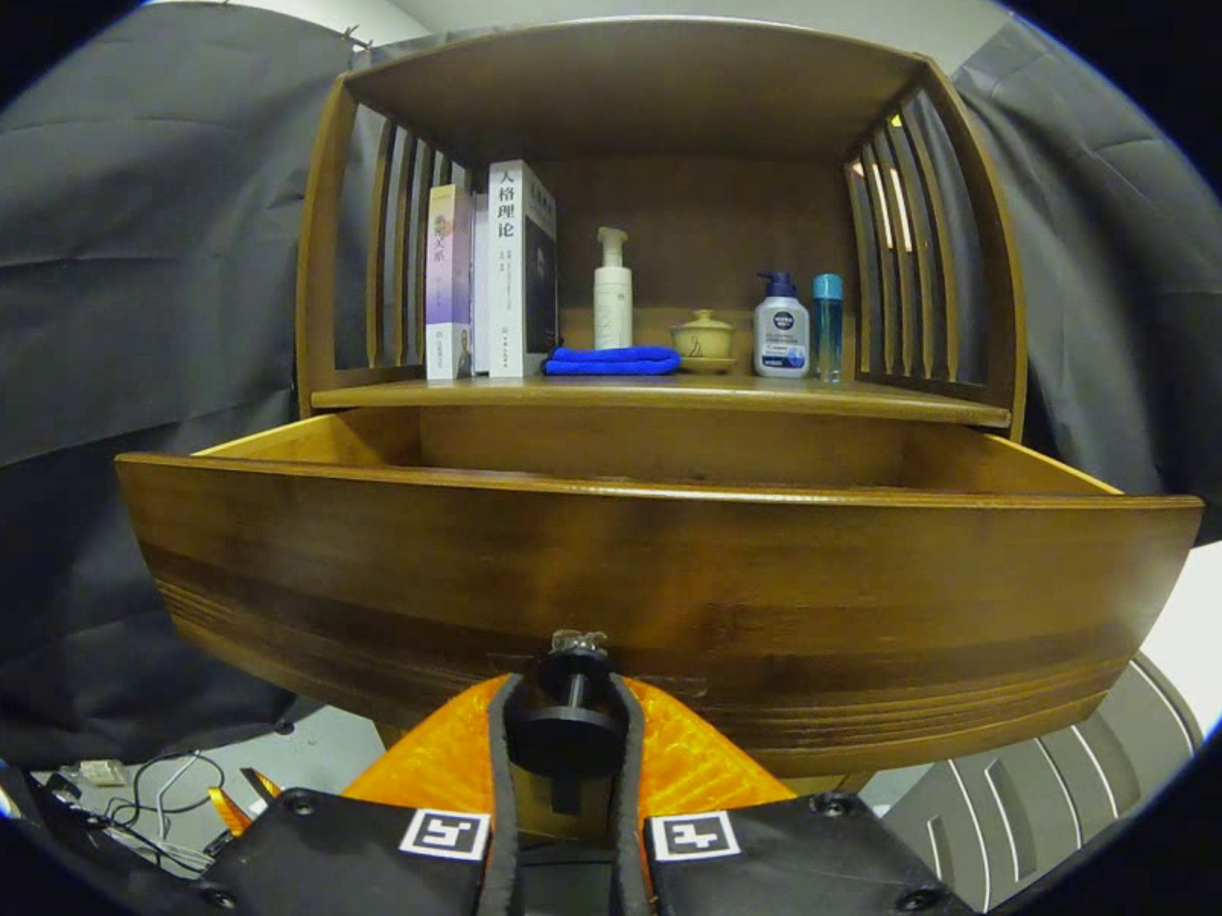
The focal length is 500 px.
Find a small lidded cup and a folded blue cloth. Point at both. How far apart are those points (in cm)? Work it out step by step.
Small lidded cup: pixel (703, 340), depth ≈ 51.0 cm
Folded blue cloth: pixel (612, 362), depth ≈ 47.5 cm
Difference in the image plane ≈ 11.2 cm
Depth difference = 51.0 − 47.5 = 3.5 cm
Straight-line distance = √(difference in the image plane² + depth difference²) = √(11.2² + 3.5²) = 11.7 cm
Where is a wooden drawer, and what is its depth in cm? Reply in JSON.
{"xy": [658, 589], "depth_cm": 15.0}
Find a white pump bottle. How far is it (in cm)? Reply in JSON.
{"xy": [612, 291], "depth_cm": 50.8}
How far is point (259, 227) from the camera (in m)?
0.720
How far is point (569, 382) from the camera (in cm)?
34.7
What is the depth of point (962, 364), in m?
0.317
